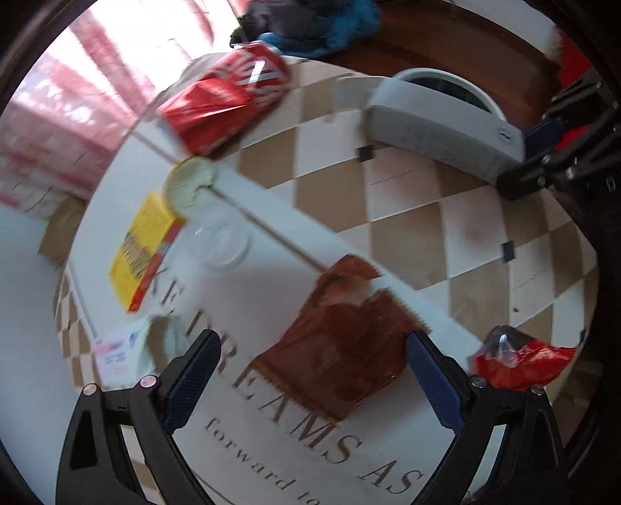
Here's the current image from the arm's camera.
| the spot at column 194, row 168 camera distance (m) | 0.16 |
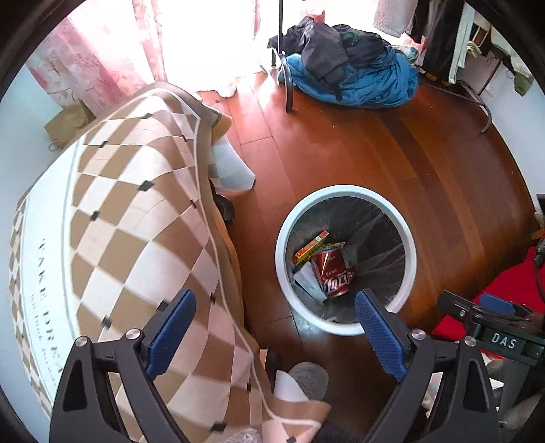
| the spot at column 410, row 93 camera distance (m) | 0.62 |
